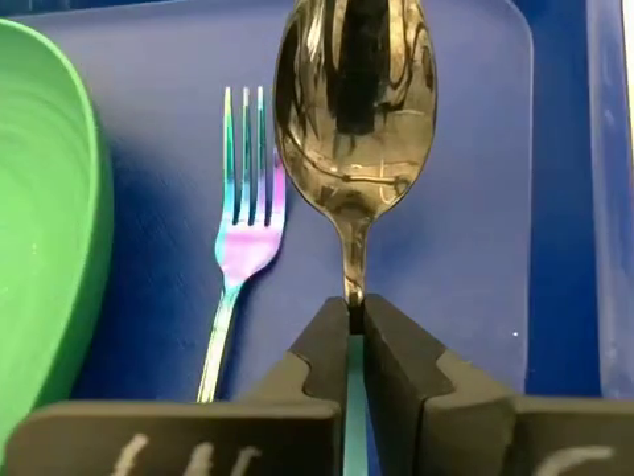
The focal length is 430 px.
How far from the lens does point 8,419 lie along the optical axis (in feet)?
0.451

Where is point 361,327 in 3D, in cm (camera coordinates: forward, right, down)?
(9.3, 0.9, 1.9)

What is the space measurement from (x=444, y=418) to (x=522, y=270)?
89mm

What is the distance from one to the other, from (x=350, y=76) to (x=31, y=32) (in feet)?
0.454

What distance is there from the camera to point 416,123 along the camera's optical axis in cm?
10.3

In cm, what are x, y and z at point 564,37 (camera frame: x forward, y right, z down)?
(13.7, 7.8, -6.3)

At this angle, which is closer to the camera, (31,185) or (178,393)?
(178,393)

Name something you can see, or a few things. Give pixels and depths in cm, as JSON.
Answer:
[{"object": "fork", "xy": [234, 238], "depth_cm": 15.0}, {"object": "spoon", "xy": [353, 107], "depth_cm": 10.1}]

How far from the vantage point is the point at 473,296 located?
12.8cm

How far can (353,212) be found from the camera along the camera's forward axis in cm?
10.5

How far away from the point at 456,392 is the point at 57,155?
17.6 centimetres

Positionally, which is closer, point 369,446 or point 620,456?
point 620,456

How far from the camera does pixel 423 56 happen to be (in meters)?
0.100

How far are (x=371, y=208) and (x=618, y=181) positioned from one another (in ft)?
0.208

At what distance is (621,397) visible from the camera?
91 millimetres

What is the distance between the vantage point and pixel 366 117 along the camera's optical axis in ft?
0.335

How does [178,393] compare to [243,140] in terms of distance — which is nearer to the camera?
[178,393]

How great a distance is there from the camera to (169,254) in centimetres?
15.7
